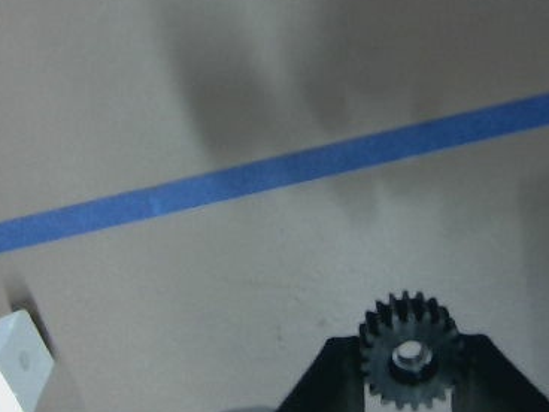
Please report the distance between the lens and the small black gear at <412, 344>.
5.9 inches.
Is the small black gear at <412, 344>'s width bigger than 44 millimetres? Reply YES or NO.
NO.
